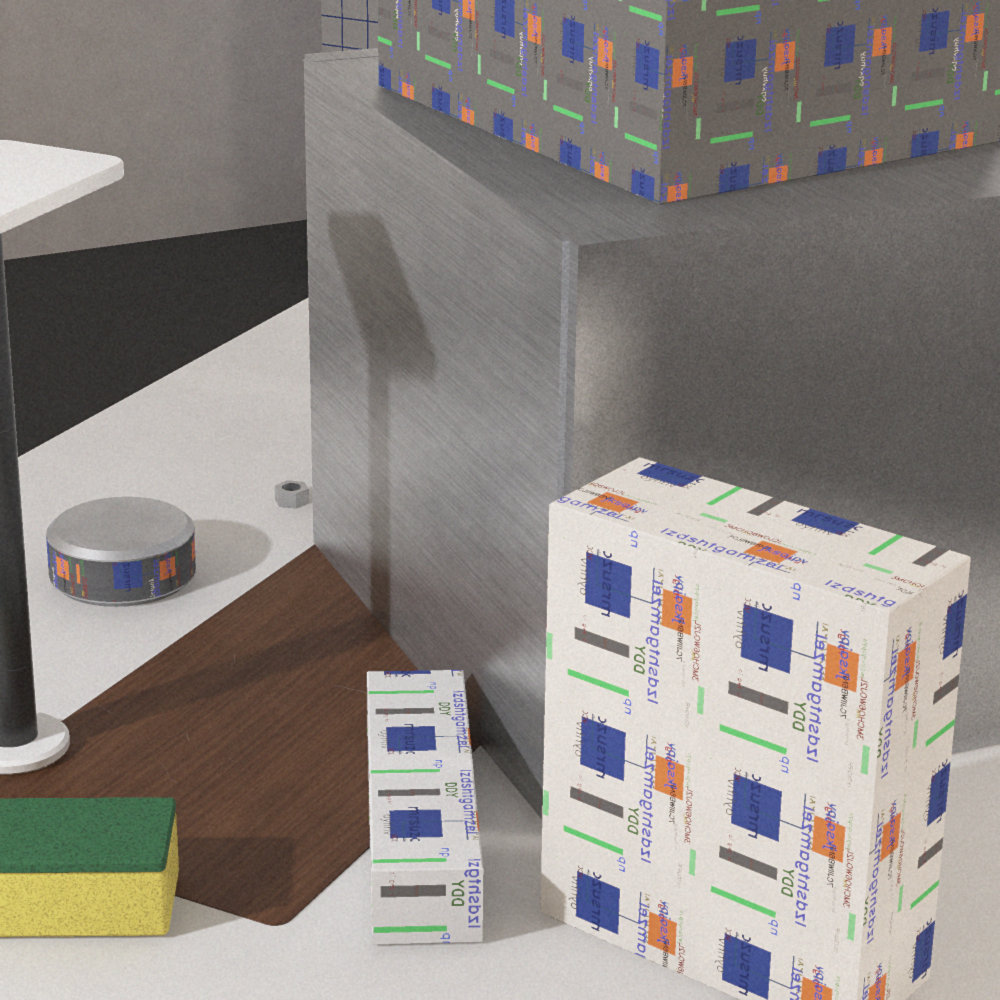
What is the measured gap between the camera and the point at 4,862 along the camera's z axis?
1.079 m

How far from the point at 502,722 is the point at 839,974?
262 millimetres

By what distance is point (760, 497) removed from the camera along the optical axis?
104.6cm

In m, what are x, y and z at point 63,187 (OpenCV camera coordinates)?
(-0.201, -0.144, 1.132)

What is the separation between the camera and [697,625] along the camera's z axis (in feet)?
3.309

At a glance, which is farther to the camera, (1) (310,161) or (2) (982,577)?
(1) (310,161)

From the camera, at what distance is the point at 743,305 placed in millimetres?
1106

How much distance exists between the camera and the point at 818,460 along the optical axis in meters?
1.155

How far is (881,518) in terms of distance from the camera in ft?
3.878

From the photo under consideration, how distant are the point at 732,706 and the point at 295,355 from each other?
2.733 feet

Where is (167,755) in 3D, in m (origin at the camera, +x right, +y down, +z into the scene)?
(-0.168, 0.129, 1.246)

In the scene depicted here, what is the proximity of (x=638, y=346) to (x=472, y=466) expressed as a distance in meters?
0.150

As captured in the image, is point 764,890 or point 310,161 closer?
point 764,890

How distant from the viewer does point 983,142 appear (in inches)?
47.96

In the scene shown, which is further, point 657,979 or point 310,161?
point 310,161

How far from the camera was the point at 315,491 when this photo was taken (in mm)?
1466

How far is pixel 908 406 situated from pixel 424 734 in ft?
0.918
